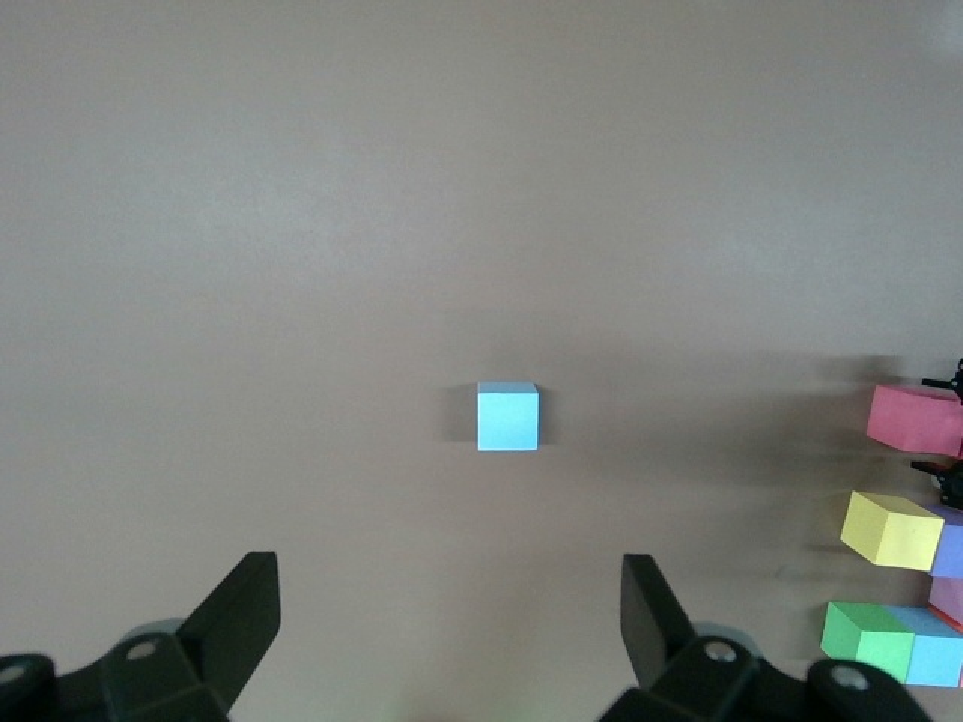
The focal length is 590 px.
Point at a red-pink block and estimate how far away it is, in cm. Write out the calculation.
Location: (914, 420)
Endpoints: (913, 452), (920, 388)
Span in the image = √((920 − 913)² + (452 − 388)²) = 64 px
Real span ≈ 6.9 cm
Depth = focal length × real span / span in the image = 590 × 6.9 / 64 = 63.6 cm
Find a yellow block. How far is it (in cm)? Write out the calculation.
Location: (891, 530)
Endpoints: (884, 564), (900, 498)
Span in the image = √((900 − 884)² + (564 − 498)²) = 68 px
Real span ≈ 7.6 cm
Depth = focal length × real span / span in the image = 590 × 7.6 / 68 = 65.9 cm
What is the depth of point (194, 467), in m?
0.643
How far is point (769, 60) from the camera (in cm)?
59.3
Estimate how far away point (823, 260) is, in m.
0.627
